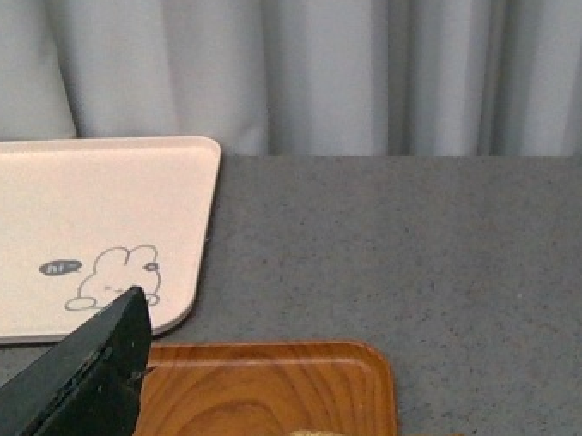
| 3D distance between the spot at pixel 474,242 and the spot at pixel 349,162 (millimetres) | 173 |
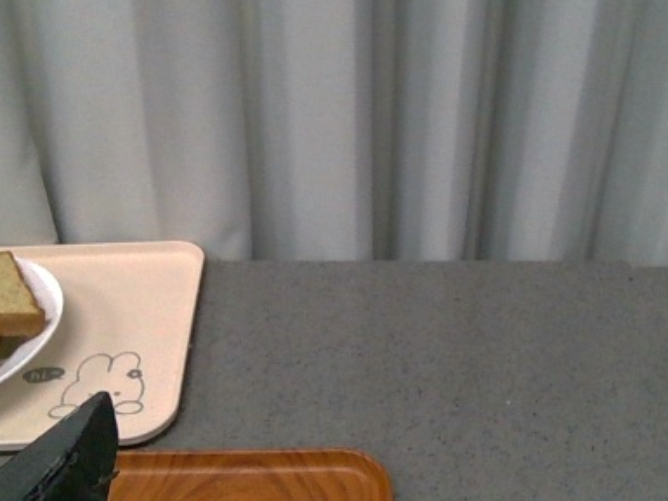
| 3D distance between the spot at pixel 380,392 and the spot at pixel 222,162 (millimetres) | 267 |
